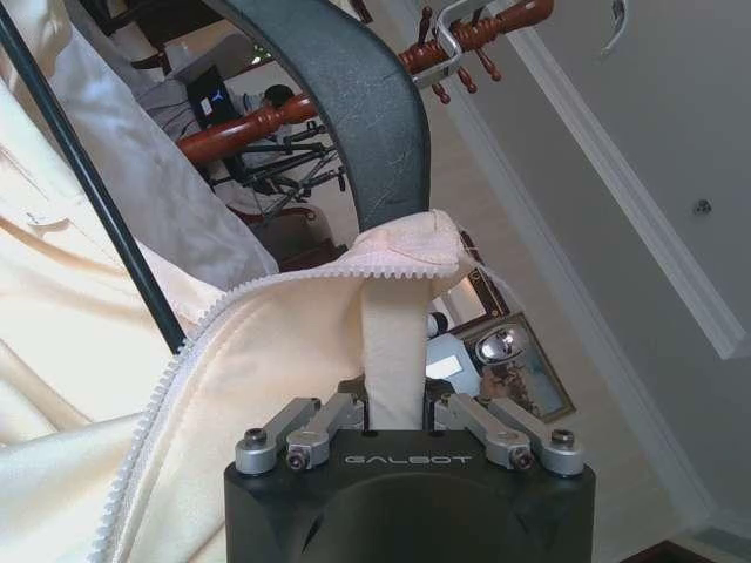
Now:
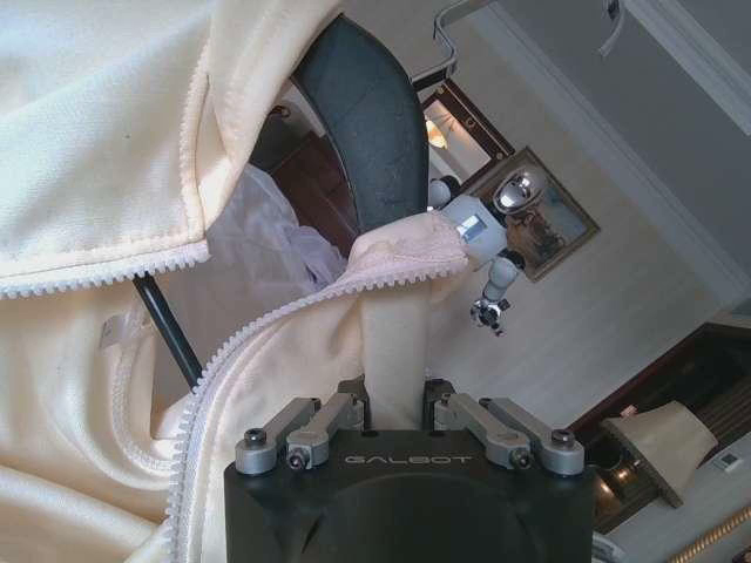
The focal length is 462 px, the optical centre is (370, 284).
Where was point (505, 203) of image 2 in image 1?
[486, 352]
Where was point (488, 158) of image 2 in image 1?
[483, 312]
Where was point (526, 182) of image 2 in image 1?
[509, 339]
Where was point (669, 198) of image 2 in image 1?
[646, 399]
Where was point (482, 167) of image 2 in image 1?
[476, 318]
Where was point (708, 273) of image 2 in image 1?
[674, 487]
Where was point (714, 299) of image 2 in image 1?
[677, 517]
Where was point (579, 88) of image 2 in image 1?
[579, 274]
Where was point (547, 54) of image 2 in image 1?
[556, 238]
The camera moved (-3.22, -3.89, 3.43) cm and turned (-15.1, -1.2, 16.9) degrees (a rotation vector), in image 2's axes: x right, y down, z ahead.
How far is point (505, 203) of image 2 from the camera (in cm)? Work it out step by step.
Match in image 1: (486, 352)
Lens distortion: small
Corrected for the turn = (486, 352) rotated by (15.1, 1.2, -16.9) degrees = (494, 193)
Shift in x = 494 - 505 = -11 px
Pixels from centre = 494 - 370 = 124 px
Depth = (focal length * move right - pixels from centre * move ahead) / shift = (462 * (-3.22) - 124 * 3.43) / (-11) = (-1487.64 - 425.32) / (-11) = -1912.96 / (-11) = 173.9 cm
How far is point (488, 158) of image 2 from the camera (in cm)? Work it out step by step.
Match in image 1: (483, 312)
Lens distortion: small
Corrected for the turn = (483, 312) rotated by (15.1, 1.2, -16.9) degrees = (482, 153)
Shift in x = 482 - 488 = -6 px, too small to triangulate
Estimated depth: about 334.4 cm
